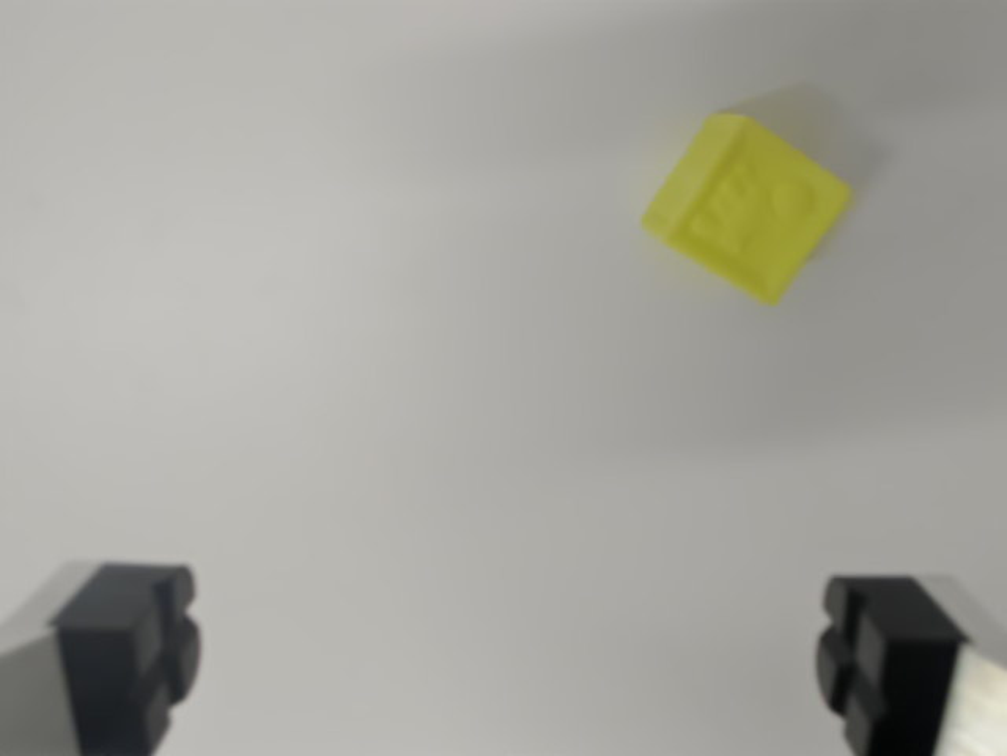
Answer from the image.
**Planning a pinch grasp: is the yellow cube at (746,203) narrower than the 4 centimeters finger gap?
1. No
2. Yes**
1. No

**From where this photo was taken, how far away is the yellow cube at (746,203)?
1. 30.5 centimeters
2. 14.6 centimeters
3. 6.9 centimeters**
1. 30.5 centimeters

